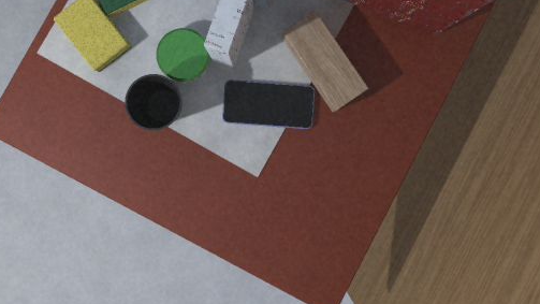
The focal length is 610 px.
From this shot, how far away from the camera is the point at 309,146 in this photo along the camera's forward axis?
99.0cm

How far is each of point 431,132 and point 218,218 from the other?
597 mm

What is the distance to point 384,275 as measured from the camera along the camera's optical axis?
1171 mm

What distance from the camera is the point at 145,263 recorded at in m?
1.682

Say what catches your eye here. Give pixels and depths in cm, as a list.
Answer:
- box (230, 24): 81.5 cm
- can (183, 55): 94.6 cm

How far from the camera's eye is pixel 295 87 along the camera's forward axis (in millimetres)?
977

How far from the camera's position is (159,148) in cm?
98.6

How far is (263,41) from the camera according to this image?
983 mm

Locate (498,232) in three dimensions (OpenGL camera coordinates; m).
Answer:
(0.298, -0.105, -0.795)

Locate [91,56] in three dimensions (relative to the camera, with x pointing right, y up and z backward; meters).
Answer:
(-0.279, 0.150, -0.946)

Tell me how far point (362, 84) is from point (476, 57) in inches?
19.32

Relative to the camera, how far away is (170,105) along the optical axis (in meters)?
0.978

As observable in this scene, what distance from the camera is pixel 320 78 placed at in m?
0.934
